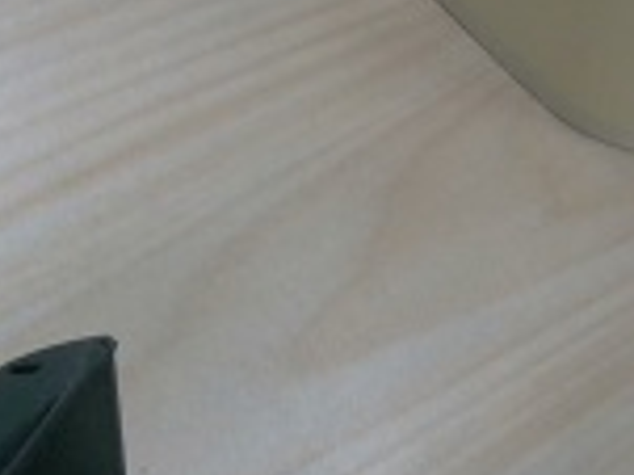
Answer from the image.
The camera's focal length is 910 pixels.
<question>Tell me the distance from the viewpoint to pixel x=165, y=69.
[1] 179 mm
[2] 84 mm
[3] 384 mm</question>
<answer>[1]</answer>
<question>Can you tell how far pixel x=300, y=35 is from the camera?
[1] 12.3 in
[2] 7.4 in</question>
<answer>[2]</answer>
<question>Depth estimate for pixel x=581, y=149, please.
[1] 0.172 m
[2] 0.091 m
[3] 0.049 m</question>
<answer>[1]</answer>
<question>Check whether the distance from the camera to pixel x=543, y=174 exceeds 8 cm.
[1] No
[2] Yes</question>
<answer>[2]</answer>
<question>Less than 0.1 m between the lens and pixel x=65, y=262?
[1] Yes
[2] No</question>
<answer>[2]</answer>
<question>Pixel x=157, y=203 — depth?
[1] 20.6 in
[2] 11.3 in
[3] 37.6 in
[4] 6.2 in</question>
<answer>[4]</answer>
